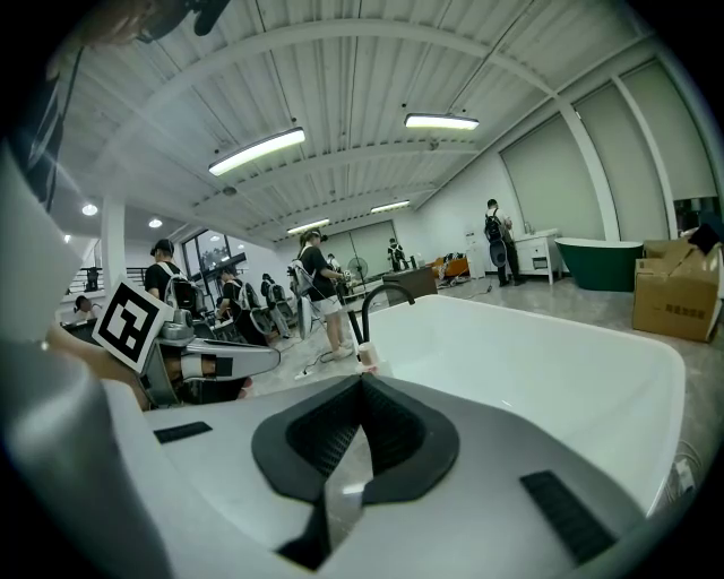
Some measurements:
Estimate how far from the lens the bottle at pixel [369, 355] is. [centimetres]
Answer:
~27.1 centimetres.
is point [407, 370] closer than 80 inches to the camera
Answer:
Yes.
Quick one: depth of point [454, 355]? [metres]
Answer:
~1.049 metres.
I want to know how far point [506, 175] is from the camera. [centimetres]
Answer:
~229.4 centimetres.
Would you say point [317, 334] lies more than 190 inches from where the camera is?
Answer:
No.
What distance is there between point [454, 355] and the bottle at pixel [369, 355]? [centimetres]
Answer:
~104.9 centimetres.
